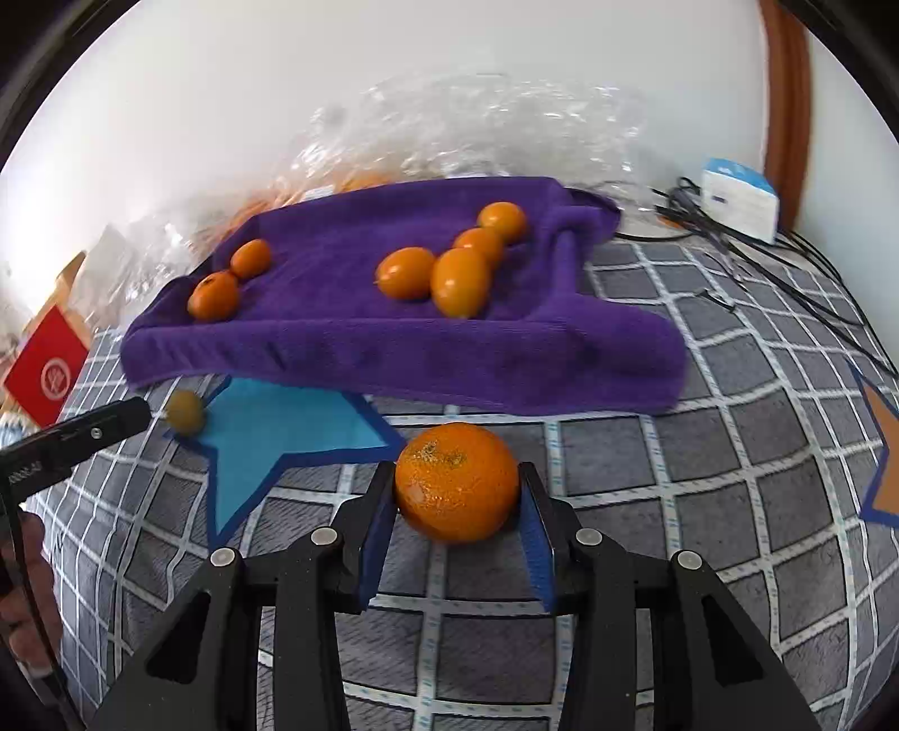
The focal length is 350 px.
How far is the large orange mandarin at x=457, y=473 located from the blue star at x=263, y=430?
(A) 11.7 cm (B) 17.8 cm (C) 41.5 cm (D) 27.2 cm

(A)

Give me the width of the large orange mandarin at x=457, y=473, please.
(A) 3.8 cm (B) 2.2 cm (C) 1.3 cm (D) 6.6 cm

(A)

Report the depth value at the large orange mandarin at x=457, y=473.
(A) 1.5 cm (B) 5.2 cm (C) 9.8 cm (D) 2.7 cm

(C)

